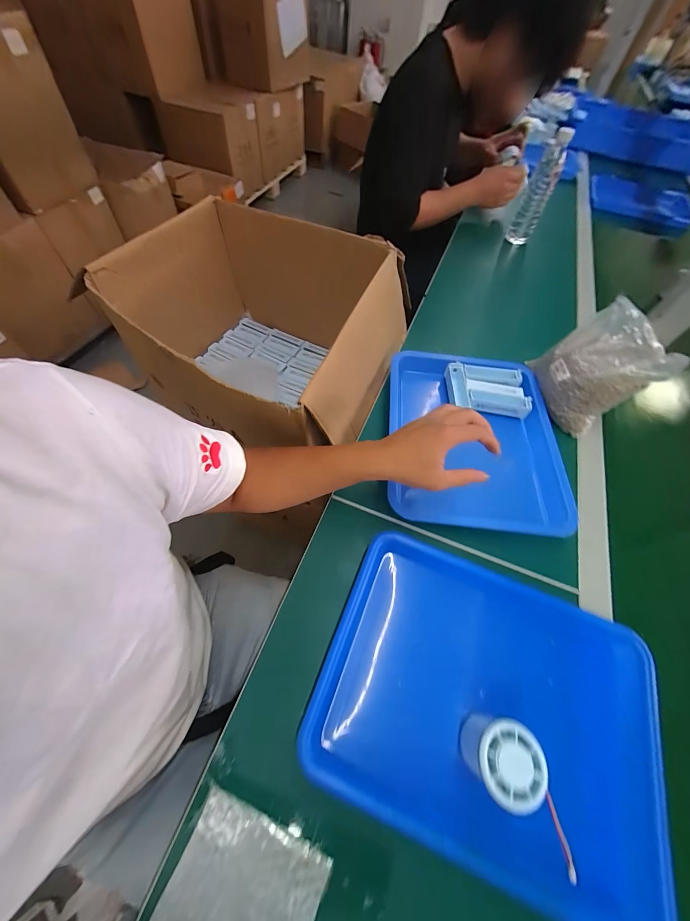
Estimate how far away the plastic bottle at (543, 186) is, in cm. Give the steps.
Edge pixels: (568, 127), (512, 245)
Actual size ≈ 33.6 cm
Size in pixels = sqrt((568 - 512)^2 + (245 - 127)^2) = 131 px
Focal length ≈ 310 px
Distance = focal length * actual size / size in pixels = 310 * 33.6 / 131 = 79.5 cm
